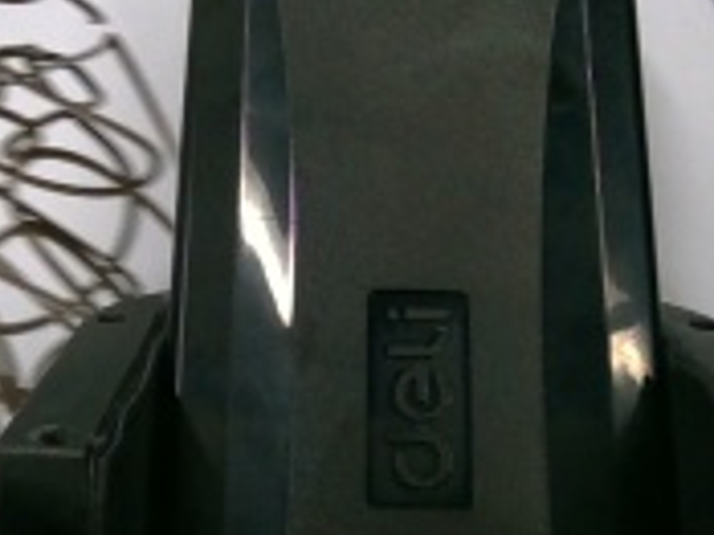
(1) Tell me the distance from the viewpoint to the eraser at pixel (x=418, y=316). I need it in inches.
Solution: 3.0
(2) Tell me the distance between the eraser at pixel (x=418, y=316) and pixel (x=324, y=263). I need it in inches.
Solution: 0.4
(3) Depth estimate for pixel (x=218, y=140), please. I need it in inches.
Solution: 3.2
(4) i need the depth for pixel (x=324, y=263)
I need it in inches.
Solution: 3.1
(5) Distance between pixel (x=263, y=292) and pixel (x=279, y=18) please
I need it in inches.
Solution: 1.0
